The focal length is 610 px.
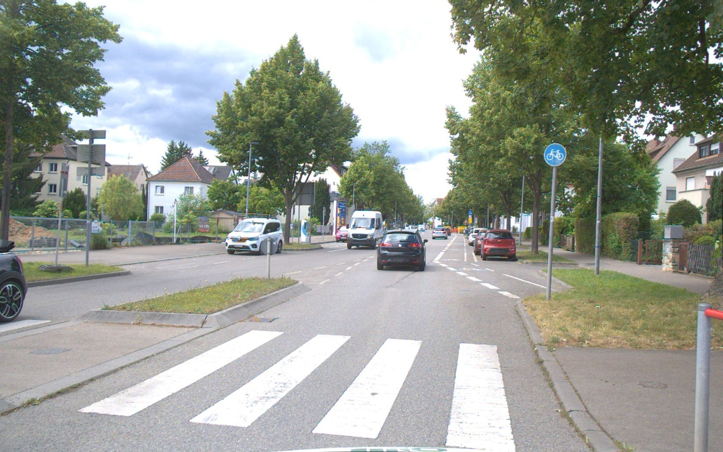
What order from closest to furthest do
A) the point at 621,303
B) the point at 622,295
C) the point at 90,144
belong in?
the point at 621,303, the point at 622,295, the point at 90,144

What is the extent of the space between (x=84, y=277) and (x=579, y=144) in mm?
23548

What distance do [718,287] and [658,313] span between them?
1.02 m

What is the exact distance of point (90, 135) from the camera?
18.5 meters

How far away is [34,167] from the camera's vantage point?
78269 millimetres

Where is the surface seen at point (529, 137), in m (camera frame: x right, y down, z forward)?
(7.62, -3.80, 28.62)

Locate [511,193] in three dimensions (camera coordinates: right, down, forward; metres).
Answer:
(12.53, -2.42, 53.03)

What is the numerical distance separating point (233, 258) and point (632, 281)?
17184 millimetres

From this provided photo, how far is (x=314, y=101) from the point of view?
36.8 m

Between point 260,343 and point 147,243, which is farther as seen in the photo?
point 147,243

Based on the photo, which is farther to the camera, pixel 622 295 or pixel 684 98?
pixel 684 98

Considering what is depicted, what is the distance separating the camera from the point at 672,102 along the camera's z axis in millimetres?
15539

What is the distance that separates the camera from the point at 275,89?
3706 cm

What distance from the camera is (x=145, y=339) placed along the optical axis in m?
8.05

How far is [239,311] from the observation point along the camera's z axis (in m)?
10.0

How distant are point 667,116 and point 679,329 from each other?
8975 mm

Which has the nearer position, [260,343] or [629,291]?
[260,343]

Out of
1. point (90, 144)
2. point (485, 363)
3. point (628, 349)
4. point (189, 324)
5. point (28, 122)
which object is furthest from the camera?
point (90, 144)

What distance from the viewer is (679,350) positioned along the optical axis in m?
7.44

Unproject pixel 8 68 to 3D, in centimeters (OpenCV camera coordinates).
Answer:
(-872, -356, 1476)

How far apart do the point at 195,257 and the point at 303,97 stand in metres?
13.4

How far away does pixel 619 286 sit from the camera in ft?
47.4

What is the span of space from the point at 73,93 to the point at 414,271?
11841 mm
